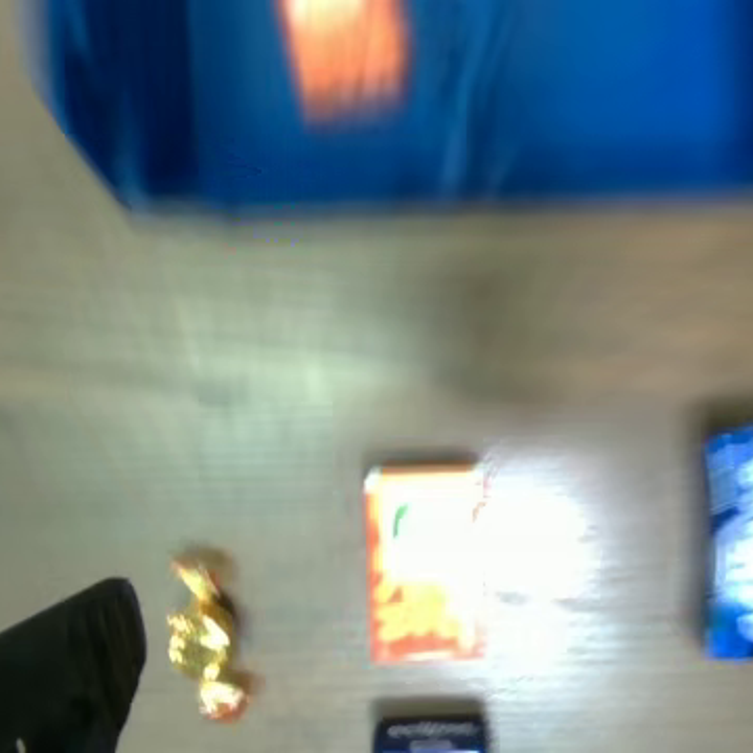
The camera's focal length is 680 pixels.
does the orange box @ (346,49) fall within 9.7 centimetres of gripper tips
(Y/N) N
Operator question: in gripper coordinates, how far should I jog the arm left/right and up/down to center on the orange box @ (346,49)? left by 4.9 centimetres / up by 7.2 centimetres
